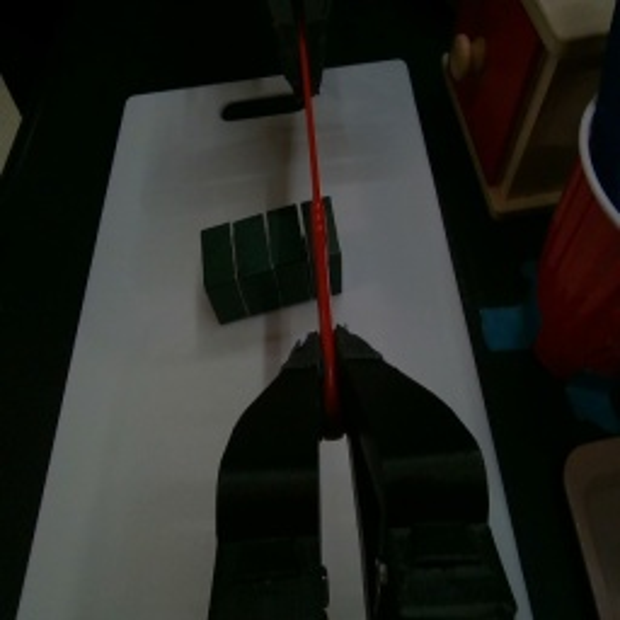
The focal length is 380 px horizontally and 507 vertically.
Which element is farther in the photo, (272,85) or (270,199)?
(272,85)

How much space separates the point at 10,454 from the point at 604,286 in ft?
1.154

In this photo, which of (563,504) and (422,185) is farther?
(422,185)

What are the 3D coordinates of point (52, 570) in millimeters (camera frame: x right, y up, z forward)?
(-148, -112, 215)

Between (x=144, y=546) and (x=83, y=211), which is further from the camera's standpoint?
(x=83, y=211)

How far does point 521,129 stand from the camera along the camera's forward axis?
0.259 meters

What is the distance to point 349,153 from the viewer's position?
32.9cm

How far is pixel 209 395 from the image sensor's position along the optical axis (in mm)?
250

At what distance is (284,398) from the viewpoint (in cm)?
9.4

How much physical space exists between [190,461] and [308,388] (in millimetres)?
165

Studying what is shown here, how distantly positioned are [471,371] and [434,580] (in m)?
0.194

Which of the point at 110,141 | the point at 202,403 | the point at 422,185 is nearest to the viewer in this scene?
the point at 202,403

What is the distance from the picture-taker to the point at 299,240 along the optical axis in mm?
243

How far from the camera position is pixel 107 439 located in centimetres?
24.4

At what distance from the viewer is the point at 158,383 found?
0.843 feet

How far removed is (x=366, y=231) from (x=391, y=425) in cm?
22.1

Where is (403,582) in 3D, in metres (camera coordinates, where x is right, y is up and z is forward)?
(0.016, -0.037, 0.067)

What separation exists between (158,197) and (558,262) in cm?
29.9

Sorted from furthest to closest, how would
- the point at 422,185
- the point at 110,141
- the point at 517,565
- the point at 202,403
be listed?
the point at 110,141
the point at 422,185
the point at 202,403
the point at 517,565

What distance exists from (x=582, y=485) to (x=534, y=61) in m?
0.188

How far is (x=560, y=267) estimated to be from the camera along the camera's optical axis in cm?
20.4

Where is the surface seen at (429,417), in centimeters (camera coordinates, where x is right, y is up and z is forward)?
(2.6, -1.8, 8.4)

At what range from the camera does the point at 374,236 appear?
291 millimetres
